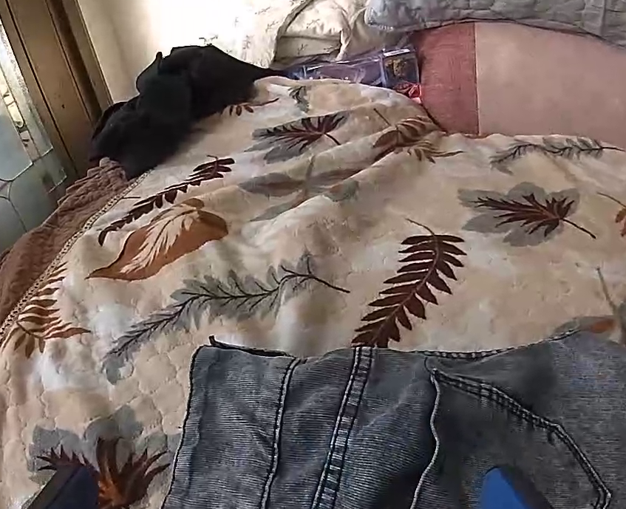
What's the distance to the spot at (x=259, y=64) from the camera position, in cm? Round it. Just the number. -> 73
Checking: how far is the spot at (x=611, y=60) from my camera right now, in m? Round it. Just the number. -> 0.55
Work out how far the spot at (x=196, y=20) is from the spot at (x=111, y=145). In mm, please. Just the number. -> 544
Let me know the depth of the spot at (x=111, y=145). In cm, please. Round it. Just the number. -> 67
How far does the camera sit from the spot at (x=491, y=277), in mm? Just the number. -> 388
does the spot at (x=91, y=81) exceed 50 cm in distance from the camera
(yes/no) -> Yes.
